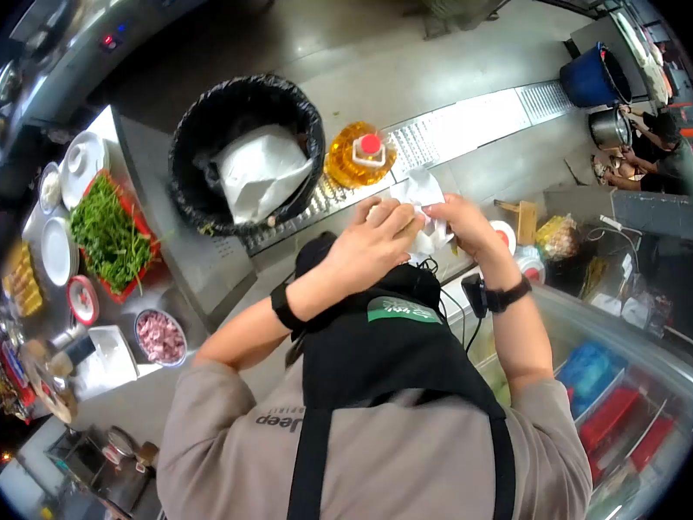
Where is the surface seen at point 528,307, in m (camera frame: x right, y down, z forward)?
(0.265, 0.068, 0.316)

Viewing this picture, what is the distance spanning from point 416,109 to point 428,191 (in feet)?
4.40

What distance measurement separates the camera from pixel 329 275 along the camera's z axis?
0.33m

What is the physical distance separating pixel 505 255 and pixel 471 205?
0.268 ft

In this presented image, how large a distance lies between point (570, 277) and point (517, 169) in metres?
0.82

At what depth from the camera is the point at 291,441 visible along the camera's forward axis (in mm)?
176

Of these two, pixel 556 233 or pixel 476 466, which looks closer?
pixel 476 466

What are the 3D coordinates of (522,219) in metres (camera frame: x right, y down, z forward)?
(1.026, -0.232, 1.288)

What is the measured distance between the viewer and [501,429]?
0.18 metres

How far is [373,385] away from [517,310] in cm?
24.4

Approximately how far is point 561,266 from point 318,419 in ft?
5.34

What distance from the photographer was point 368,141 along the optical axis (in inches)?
33.35

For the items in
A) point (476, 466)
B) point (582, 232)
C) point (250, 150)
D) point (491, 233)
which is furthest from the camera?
point (582, 232)

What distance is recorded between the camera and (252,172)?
82.4cm

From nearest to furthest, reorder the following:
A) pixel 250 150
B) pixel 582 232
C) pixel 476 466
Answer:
pixel 476 466 < pixel 250 150 < pixel 582 232

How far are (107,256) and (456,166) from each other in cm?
171.5

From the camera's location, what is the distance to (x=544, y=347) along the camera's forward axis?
30.4cm

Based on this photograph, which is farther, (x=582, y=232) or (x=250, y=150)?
(x=582, y=232)

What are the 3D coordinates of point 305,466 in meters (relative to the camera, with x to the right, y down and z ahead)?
(-0.029, 0.157, 0.156)

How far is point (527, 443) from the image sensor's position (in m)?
0.16

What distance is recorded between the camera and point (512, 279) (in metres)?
0.32

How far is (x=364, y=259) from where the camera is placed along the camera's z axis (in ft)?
1.06

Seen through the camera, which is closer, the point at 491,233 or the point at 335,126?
the point at 491,233
